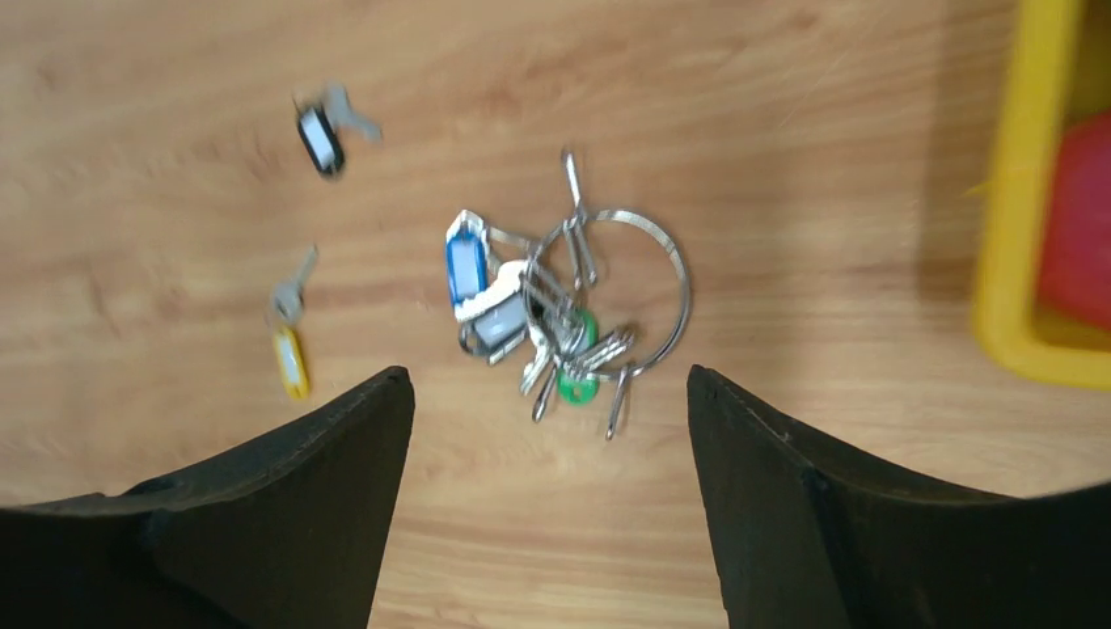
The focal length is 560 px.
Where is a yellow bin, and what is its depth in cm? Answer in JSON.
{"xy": [1051, 347], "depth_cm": 16.7}
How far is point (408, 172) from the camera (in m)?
0.32
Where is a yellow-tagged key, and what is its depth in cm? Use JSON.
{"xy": [287, 347], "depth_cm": 35.7}
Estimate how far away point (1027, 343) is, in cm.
16.9
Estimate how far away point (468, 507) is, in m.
0.32
